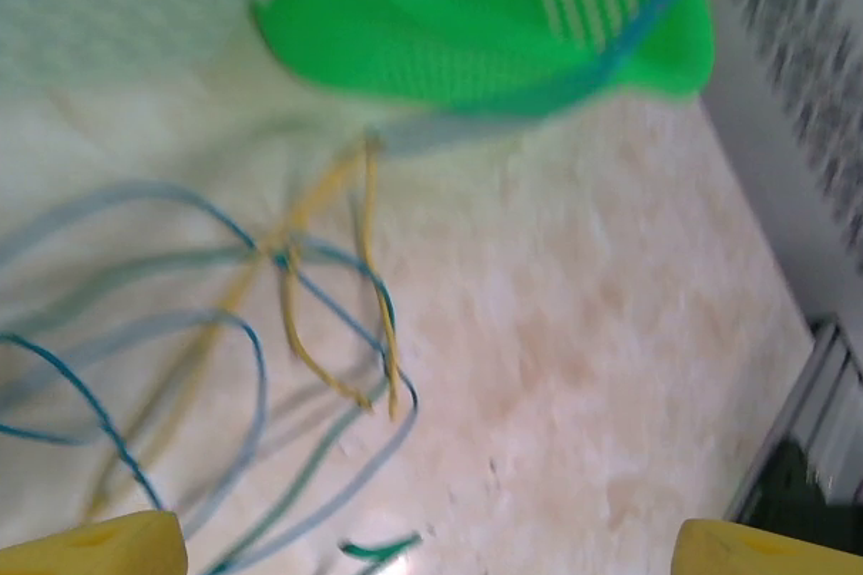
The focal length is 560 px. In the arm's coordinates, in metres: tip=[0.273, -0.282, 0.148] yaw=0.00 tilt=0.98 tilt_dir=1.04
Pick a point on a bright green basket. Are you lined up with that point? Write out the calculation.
Bright green basket: pixel (439, 49)
Spot straight below the gripper: (205, 539)
Gap right in the picture ≈ 0.044 m
Gap up in the picture ≈ 0.183 m
Picture right, in the arm's axes = (cos(yaw), sin(yaw)) = (cos(0.00), sin(0.00)) = (1.000, 0.000)
Picture up, in the arm's axes = (-sin(yaw), cos(yaw)) = (0.000, 1.000)
Move = gap right * picture right + gap up * picture up = 0.044 * (1.000, 0.000) + 0.183 * (0.000, 1.000) = (0.044, 0.183) m
New position = tip + move = (0.273, -0.282) + (0.044, 0.183) = (0.317, -0.099) m
Distance to move = sqrt(0.044^2 + 0.183^2) = 0.188 m
Lined up (within 0.02 m)? 0.188 >= 0.02, so no
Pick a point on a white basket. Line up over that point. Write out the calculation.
White basket: pixel (40, 39)
Spot straight below the gripper: (205, 539)
Gap right in the picture ≈ -0.082 m
Gap up in the picture ≈ 0.167 m
Picture right, in the arm's axes = (cos(yaw), sin(yaw)) = (cos(0.00), sin(0.00)) = (1.000, 0.000)
Picture up, in the arm's axes = (-sin(yaw), cos(yaw)) = (0.000, 1.000)
Move = gap right * picture right + gap up * picture up = -0.082 * (1.000, 0.000) + 0.167 * (0.000, 1.000) = (-0.082, 0.167) m
New position = tip + move = (0.273, -0.282) + (-0.082, 0.167) = (0.191, -0.115) m
Distance to move = sqrt((-0.082)^2 + 0.167^2) = 0.186 m
Lined up before the move (within 0.02 m)? 0.186 >= 0.02, so no
